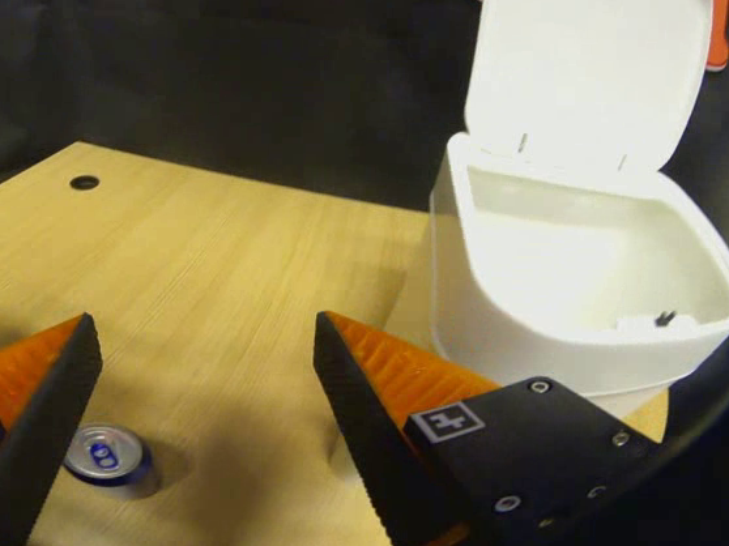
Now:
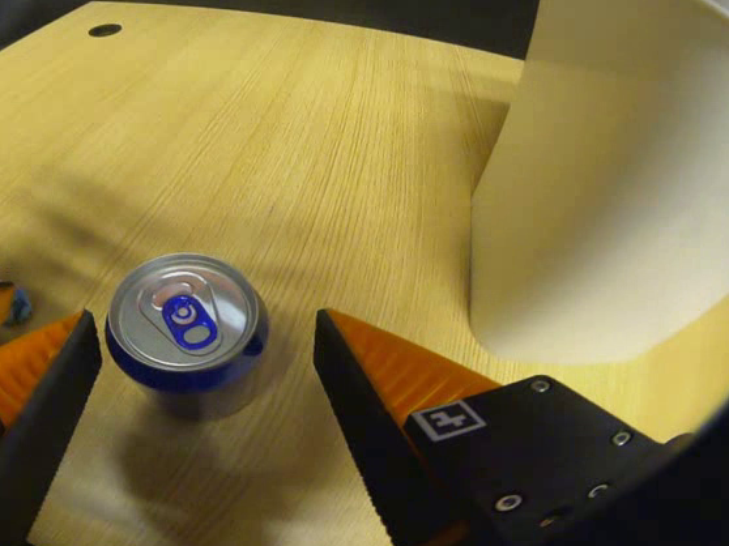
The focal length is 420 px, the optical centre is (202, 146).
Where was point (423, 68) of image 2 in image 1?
[359, 240]
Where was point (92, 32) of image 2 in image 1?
[73, 183]
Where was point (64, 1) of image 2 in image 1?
[51, 145]
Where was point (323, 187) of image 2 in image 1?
[238, 361]
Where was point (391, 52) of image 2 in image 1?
[333, 222]
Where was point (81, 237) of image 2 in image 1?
hidden
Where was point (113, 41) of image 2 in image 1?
[90, 196]
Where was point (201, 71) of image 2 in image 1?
[159, 240]
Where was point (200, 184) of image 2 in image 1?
[140, 352]
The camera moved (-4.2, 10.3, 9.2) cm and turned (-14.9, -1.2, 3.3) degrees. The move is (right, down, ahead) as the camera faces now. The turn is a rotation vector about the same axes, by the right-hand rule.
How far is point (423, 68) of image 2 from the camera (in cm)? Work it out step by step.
Match in image 1: (359, 240)
Lens distortion: too large to triangulate
Depth ≈ 47.8 cm
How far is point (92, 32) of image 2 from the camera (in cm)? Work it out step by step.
Match in image 1: (73, 183)
Lens distortion: too large to triangulate
Depth ≈ 62.5 cm
